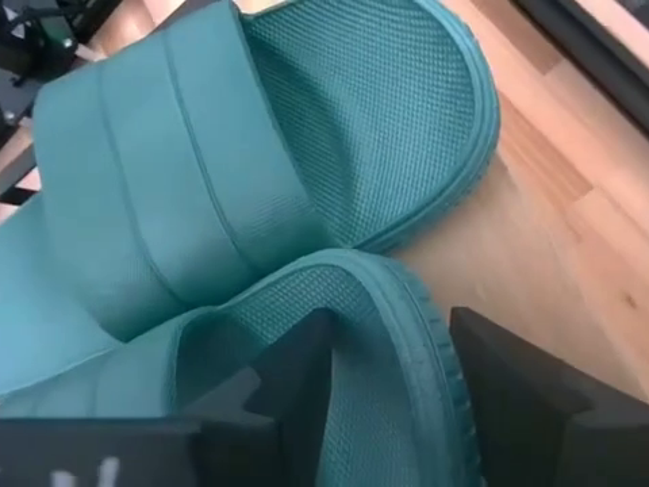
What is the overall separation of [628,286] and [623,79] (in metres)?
0.120

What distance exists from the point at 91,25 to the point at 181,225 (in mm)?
466

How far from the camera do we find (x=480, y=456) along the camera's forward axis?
8.6cm

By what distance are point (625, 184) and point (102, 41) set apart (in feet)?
1.664

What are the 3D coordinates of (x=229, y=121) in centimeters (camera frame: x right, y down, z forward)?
(-2.7, -3.5, 12.9)

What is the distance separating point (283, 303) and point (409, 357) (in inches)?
1.54

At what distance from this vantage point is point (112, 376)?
11.3 centimetres

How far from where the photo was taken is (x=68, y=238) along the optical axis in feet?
0.448

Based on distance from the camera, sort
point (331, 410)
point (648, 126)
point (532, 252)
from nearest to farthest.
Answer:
point (331, 410) → point (532, 252) → point (648, 126)

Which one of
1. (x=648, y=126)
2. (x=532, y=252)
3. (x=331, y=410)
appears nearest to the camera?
(x=331, y=410)

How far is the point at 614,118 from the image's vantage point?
0.823 ft

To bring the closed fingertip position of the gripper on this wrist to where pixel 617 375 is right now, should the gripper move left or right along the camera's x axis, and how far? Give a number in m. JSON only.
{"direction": "right", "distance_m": 0.067}

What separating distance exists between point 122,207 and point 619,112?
10.74 inches

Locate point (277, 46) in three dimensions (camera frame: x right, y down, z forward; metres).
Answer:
(-0.015, -0.066, 0.148)

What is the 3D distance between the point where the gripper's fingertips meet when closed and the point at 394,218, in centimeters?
3.2

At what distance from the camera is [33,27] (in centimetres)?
47.8

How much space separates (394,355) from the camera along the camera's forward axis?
0.093m

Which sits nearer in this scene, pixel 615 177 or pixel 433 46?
pixel 433 46

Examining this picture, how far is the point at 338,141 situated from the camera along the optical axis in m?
0.136

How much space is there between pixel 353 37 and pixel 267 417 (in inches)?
4.64

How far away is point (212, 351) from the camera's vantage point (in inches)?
4.65

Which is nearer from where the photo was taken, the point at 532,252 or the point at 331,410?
the point at 331,410

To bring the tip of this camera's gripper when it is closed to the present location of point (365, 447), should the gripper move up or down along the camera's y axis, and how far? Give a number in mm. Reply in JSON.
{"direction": "down", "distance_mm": 29}

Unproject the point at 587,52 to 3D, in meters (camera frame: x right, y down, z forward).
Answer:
(0.159, -0.115, 0.252)

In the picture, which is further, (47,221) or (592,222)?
(592,222)

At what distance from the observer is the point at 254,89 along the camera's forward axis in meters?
0.128

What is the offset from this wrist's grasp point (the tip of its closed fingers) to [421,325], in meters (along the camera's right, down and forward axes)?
(0.002, -0.002, -0.017)
